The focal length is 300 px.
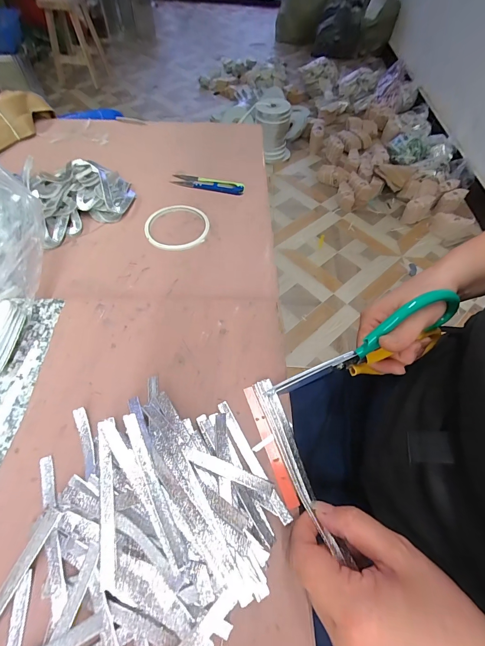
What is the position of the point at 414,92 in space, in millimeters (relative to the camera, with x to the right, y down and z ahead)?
(1160, -1557, 2032)

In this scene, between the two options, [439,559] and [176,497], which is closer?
[176,497]

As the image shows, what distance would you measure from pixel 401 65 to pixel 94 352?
9.242 feet

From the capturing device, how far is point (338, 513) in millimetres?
211

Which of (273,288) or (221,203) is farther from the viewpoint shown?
(221,203)

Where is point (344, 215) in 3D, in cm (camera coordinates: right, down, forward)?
(53.1, -56.1, 156.7)

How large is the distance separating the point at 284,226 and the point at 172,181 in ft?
3.479

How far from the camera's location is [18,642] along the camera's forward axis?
0.600 ft

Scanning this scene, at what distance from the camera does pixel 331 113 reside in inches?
80.59

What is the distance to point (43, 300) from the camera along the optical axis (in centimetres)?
32.1

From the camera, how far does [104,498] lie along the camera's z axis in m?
0.199

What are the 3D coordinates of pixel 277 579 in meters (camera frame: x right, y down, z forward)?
(0.024, 0.178, 0.209)

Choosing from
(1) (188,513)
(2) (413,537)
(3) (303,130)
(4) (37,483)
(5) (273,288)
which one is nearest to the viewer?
(1) (188,513)

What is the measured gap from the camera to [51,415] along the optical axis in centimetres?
25.7

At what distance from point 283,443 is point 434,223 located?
62.17 inches

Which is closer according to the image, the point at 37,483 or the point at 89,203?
the point at 37,483

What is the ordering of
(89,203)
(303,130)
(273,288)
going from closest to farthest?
(273,288)
(89,203)
(303,130)

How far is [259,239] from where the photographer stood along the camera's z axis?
0.430 m

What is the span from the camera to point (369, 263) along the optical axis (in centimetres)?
140.5

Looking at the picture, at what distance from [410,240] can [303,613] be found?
1626mm

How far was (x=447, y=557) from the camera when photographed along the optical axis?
0.238 metres

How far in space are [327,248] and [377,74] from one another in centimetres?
167.7

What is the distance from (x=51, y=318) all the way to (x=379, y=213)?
1672 millimetres
